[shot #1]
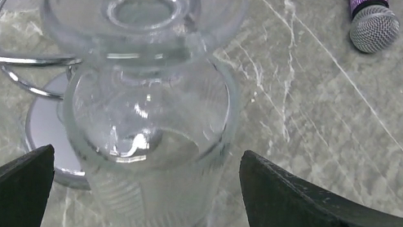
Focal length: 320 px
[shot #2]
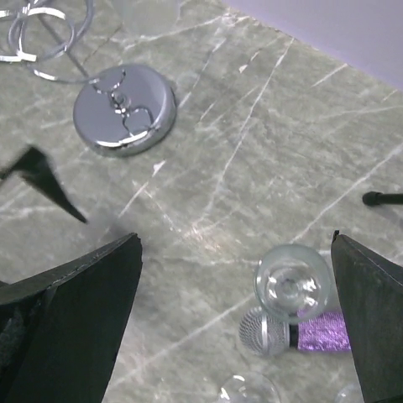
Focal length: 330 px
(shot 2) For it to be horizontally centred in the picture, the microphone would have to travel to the left.
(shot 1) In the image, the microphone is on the right.
